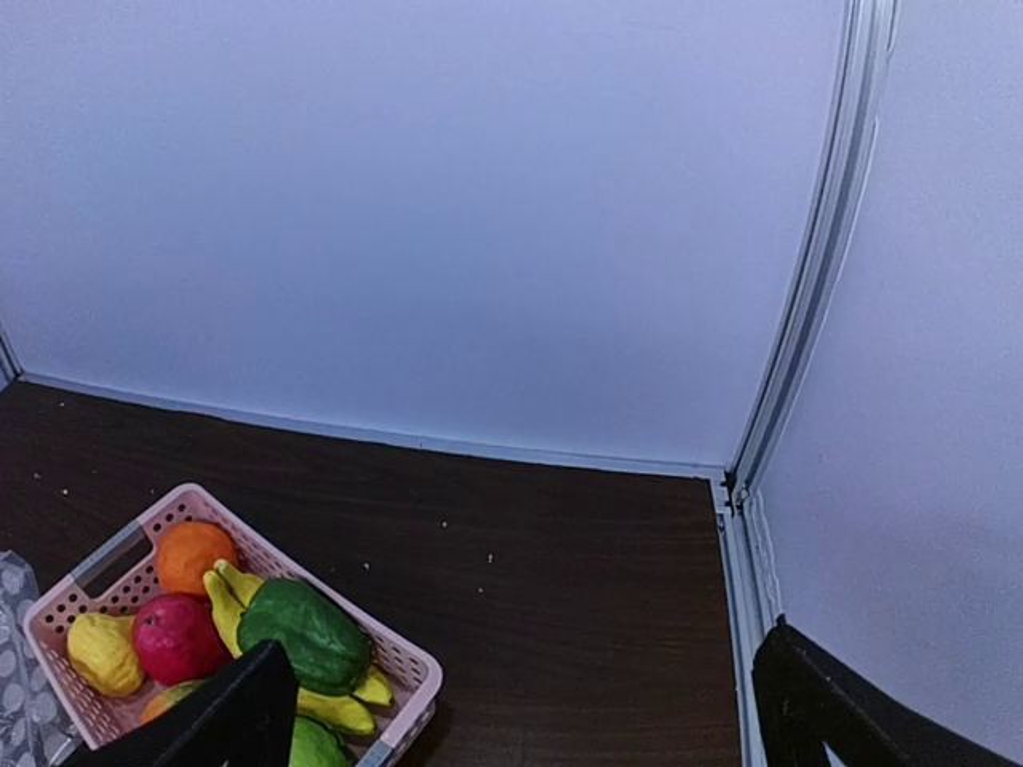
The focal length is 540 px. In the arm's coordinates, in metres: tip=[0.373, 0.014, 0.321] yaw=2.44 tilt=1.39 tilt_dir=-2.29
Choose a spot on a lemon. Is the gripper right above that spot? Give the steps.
Lemon: pixel (101, 654)
Where the gripper would land: below the picture
Offset right in the picture ≈ -0.315 m
Offset up in the picture ≈ 0.080 m
Picture right, in the arm's axes = (cos(yaw), sin(yaw)) = (cos(2.44), sin(2.44)) = (-0.764, 0.645)
Picture up, in the arm's axes = (-sin(yaw), cos(yaw)) = (-0.645, -0.764)
Move = offset right · picture right + offset up · picture up = -0.315 · (-0.764, 0.645) + 0.080 · (-0.645, -0.764) = (0.189, -0.264) m
New position = tip + move = (0.373, 0.014) + (0.189, -0.264) = (0.562, -0.250) m
Distance to move = √(0.189² + (-0.264)²) = 0.325 m
Lined up (within 0.02 m)? 0.325 ≥ 0.02, so no
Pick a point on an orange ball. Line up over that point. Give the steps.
Orange ball: pixel (189, 550)
Where the gripper would land: below the picture
Offset right in the picture ≈ -0.268 m
Offset up in the picture ≈ 0.189 m
Picture right, in the arm's axes = (cos(yaw), sin(yaw)) = (cos(2.44), sin(2.44)) = (-0.764, 0.645)
Picture up, in the arm's axes = (-sin(yaw), cos(yaw)) = (-0.645, -0.764)
Move = offset right · picture right + offset up · picture up = -0.268 · (-0.764, 0.645) + 0.189 · (-0.645, -0.764) = (0.083, -0.317) m
New position = tip + move = (0.373, 0.014) + (0.083, -0.317) = (0.456, -0.303) m
Distance to move = √(0.083² + (-0.317)²) = 0.328 m
Lined up already (within 0.02 m)? 0.328 ≥ 0.02, so no
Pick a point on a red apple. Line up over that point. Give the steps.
Red apple: pixel (179, 647)
Where the gripper would land: below the picture
Offset right in the picture ≈ -0.245 m
Offset up in the picture ≈ 0.103 m
Picture right, in the arm's axes = (cos(yaw), sin(yaw)) = (cos(2.44), sin(2.44)) = (-0.764, 0.645)
Picture up, in the arm's axes = (-sin(yaw), cos(yaw)) = (-0.645, -0.764)
Move = offset right · picture right + offset up · picture up = -0.245 · (-0.764, 0.645) + 0.103 · (-0.645, -0.764) = (0.121, -0.237) m
New position = tip + move = (0.373, 0.014) + (0.121, -0.237) = (0.494, -0.223) m
Distance to move = √(0.121² + (-0.237)²) = 0.266 m
Lined up already (within 0.02 m)? 0.266 ≥ 0.02, so no
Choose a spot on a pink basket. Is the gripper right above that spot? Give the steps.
Pink basket: pixel (101, 718)
Where the gripper would land: below the picture
Offset right in the picture ≈ -0.293 m
Offset up in the picture ≈ 0.030 m
Picture right, in the arm's axes = (cos(yaw), sin(yaw)) = (cos(2.44), sin(2.44)) = (-0.764, 0.645)
Picture up, in the arm's axes = (-sin(yaw), cos(yaw)) = (-0.645, -0.764)
Move = offset right · picture right + offset up · picture up = -0.293 · (-0.764, 0.645) + 0.030 · (-0.645, -0.764) = (0.205, -0.212) m
New position = tip + move = (0.373, 0.014) + (0.205, -0.212) = (0.578, -0.198) m
Distance to move = √(0.205² + (-0.212)²) = 0.295 m
Lined up (within 0.02 m)? 0.295 ≥ 0.02, so no
